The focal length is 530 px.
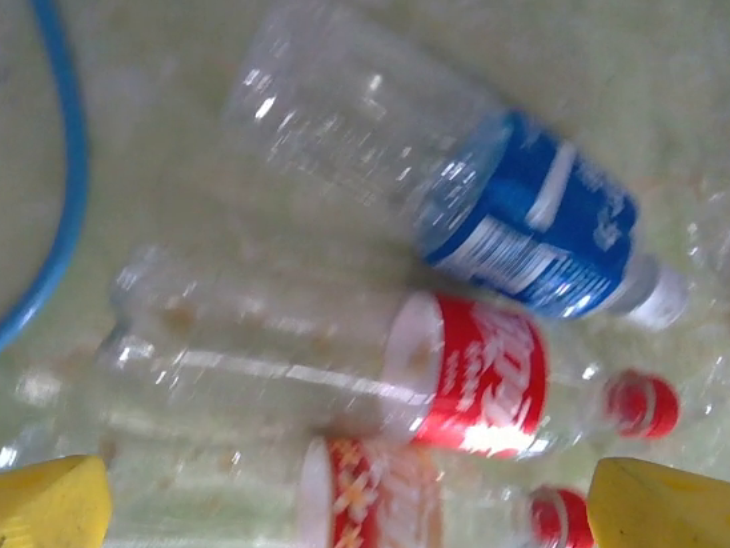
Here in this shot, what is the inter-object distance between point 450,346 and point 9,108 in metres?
0.192

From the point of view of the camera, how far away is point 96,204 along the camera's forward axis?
208mm

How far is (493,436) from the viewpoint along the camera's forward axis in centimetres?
19.8

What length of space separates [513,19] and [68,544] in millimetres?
261

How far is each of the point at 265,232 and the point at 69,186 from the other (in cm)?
8.0

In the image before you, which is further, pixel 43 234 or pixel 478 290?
pixel 478 290

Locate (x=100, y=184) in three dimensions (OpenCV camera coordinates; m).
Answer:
(-0.107, -0.036, 0.208)

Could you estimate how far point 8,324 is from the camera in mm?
201

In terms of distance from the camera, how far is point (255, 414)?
0.232 m

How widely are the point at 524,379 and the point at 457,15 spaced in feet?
0.536

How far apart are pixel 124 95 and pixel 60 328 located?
99 millimetres

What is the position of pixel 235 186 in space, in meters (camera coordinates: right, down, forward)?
(-0.055, -0.037, 0.222)

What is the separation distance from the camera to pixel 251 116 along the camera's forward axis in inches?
8.72

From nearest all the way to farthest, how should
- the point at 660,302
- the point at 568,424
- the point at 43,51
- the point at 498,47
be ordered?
the point at 43,51
the point at 660,302
the point at 498,47
the point at 568,424

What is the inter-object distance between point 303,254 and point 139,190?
0.073m

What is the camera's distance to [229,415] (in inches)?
9.03

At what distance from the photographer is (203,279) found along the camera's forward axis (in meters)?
0.222

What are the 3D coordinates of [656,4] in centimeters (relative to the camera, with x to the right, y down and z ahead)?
(14.4, -13.3, 26.7)

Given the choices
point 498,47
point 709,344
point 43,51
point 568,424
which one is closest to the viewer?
point 43,51

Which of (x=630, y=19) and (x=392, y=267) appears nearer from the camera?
(x=392, y=267)

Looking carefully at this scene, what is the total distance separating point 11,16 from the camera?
0.195 metres

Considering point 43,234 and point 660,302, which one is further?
point 660,302

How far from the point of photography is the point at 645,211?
0.276 metres
